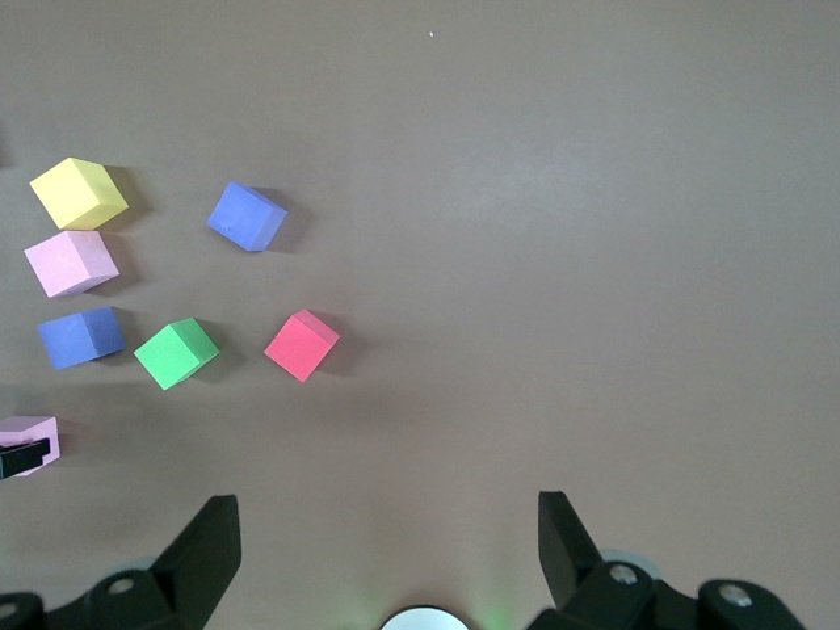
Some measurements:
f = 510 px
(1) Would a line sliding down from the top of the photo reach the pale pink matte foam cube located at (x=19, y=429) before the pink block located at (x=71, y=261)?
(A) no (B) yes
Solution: A
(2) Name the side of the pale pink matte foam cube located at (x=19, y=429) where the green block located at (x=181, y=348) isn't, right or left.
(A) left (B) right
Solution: A
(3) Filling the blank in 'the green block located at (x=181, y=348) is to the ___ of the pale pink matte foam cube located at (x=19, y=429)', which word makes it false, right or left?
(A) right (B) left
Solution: B
